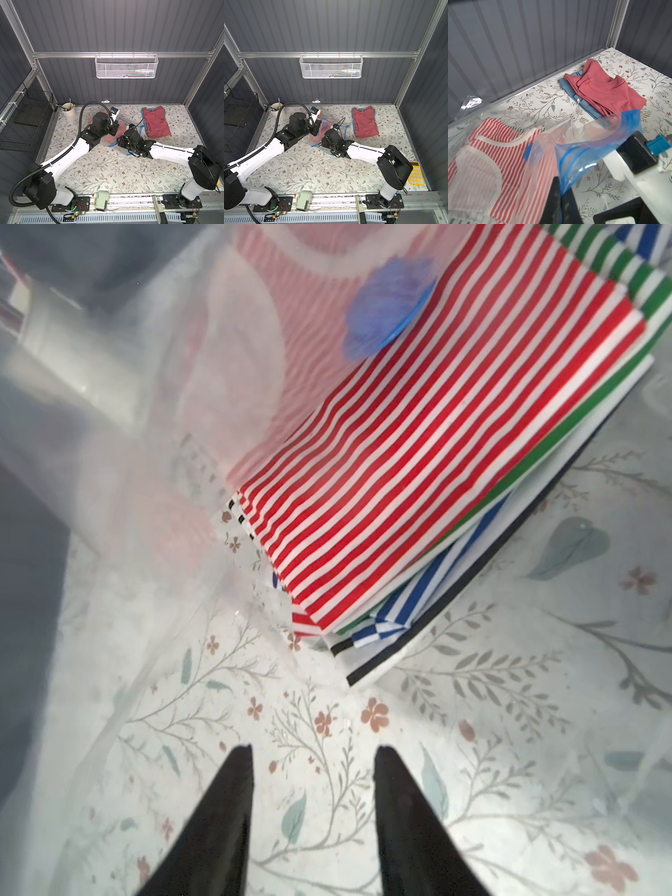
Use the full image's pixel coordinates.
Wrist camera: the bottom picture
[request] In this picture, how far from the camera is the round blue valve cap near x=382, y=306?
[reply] 7.7 inches.
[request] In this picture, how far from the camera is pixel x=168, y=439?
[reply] 14.3 inches.
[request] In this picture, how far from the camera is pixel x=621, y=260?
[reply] 5.7 inches.
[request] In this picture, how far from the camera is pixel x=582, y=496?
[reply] 6.6 inches.
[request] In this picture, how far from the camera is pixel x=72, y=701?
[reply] 16.2 inches.
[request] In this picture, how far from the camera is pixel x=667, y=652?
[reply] 5.8 inches.
